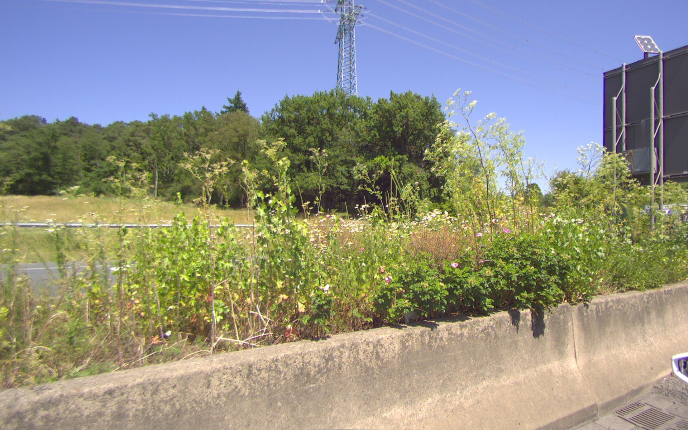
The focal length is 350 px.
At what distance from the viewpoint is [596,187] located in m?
5.17

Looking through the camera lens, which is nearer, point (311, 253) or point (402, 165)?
point (311, 253)

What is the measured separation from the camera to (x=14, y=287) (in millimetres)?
8046

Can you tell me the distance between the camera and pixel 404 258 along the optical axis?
110 inches

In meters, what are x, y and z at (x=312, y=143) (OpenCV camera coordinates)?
(-5.16, -10.94, 53.85)

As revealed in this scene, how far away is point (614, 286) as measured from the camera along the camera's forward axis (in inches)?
147

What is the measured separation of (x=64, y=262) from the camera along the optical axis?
2.39m

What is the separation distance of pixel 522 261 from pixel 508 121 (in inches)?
47.8

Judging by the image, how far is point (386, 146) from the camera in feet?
172

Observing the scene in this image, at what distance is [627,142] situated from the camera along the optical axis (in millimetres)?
6232

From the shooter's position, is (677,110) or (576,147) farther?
(677,110)

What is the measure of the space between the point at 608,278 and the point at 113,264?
4788 mm

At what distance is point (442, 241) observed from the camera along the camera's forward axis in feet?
8.93

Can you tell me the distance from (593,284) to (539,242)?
2.79 feet

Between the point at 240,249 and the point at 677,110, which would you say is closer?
the point at 240,249

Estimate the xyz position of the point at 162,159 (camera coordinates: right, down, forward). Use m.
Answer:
(-41.46, -12.54, 79.45)

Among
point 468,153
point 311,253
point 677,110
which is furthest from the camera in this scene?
point 677,110

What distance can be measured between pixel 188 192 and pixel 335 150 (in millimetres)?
38626

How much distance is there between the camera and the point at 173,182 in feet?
235

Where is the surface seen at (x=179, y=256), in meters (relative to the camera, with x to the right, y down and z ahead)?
(-1.29, 0.29, 2.72)

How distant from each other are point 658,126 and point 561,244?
426 centimetres

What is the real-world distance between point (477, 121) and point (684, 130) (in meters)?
4.71

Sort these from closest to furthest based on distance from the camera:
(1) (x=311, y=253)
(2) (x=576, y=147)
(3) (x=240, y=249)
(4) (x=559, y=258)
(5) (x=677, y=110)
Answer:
1. (3) (x=240, y=249)
2. (1) (x=311, y=253)
3. (4) (x=559, y=258)
4. (2) (x=576, y=147)
5. (5) (x=677, y=110)
